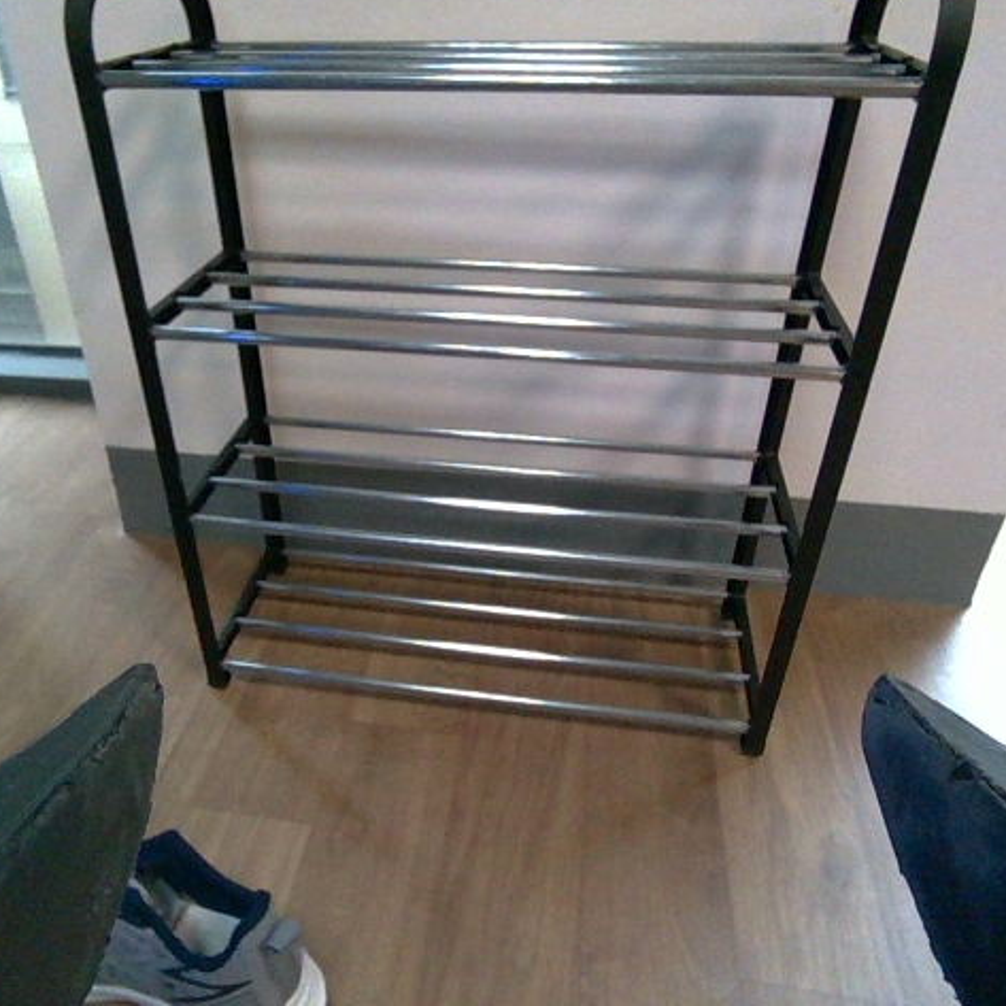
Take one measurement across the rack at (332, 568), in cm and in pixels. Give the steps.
Physical size ≈ 48.5 cm
Edges: (139, 370), (873, 370)
Size in the image = 873 - 139 = 734 px
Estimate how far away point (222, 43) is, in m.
0.597
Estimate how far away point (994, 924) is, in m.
0.078
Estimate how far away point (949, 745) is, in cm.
8.4
